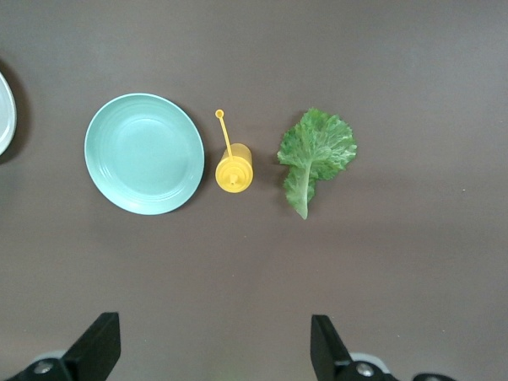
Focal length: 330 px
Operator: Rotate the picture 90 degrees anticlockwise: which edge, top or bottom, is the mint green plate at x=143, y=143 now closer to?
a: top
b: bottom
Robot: b
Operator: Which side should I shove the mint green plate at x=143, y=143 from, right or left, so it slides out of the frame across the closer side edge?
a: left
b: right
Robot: b
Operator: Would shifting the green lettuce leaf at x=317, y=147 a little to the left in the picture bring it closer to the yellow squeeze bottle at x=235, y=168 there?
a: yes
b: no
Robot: a
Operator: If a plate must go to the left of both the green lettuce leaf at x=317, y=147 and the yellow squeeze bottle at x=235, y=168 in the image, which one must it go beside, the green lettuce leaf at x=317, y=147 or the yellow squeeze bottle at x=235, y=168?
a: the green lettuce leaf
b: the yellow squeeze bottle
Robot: b
